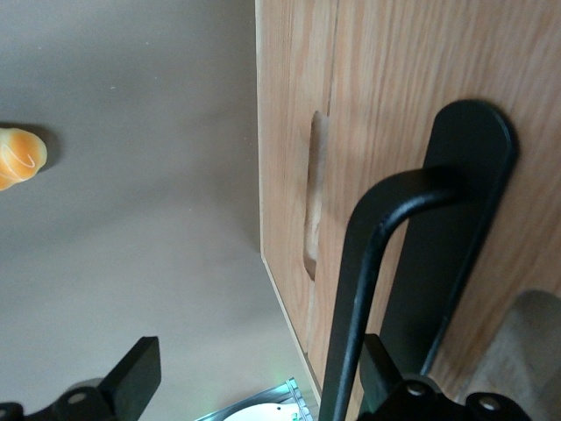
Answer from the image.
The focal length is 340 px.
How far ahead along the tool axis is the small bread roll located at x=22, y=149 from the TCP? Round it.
approx. 5 in
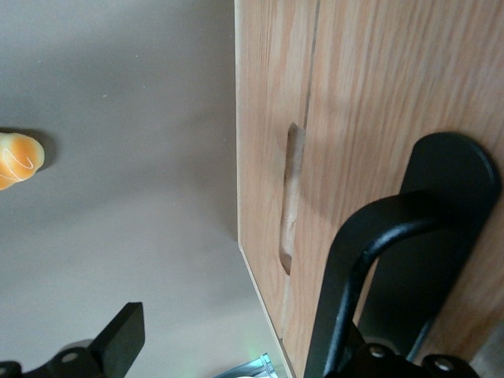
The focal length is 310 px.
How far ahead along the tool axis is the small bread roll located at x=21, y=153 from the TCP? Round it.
approx. 5 in
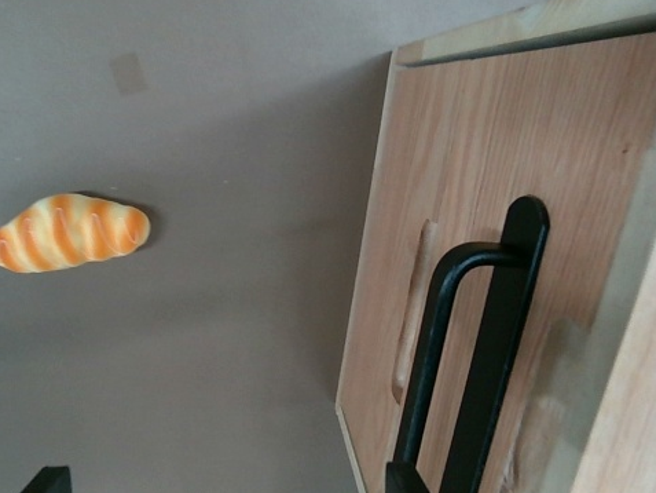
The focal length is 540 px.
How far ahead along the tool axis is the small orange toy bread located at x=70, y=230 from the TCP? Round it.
approx. 11 in
